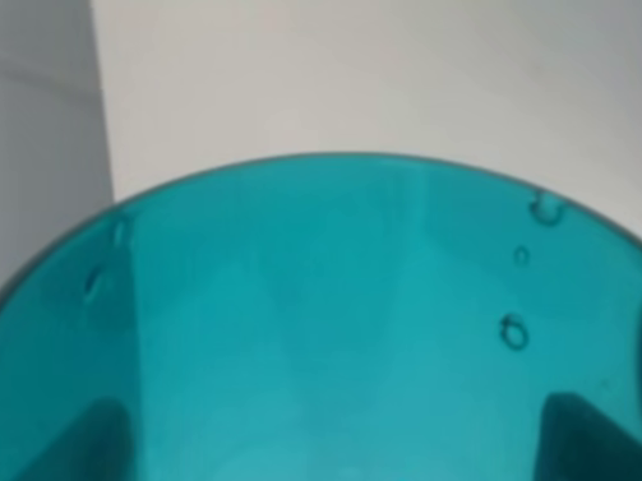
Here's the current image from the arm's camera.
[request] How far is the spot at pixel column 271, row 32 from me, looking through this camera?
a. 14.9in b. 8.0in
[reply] a
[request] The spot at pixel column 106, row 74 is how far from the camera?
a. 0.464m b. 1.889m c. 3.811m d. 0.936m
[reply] a
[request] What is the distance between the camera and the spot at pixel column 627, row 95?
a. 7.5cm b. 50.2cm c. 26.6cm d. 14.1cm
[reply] c
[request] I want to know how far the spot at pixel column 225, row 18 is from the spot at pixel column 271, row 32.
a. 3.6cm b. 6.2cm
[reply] a
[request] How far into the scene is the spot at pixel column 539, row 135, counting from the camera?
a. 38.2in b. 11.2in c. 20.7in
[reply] b
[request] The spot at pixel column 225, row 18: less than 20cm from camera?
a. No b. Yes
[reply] a
